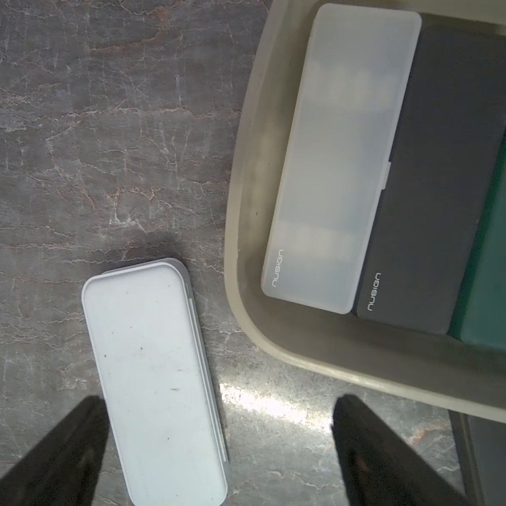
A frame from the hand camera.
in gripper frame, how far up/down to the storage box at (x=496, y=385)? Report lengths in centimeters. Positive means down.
7.6
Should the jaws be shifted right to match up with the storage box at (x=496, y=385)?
yes
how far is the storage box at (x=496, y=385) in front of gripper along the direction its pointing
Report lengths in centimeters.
7.1
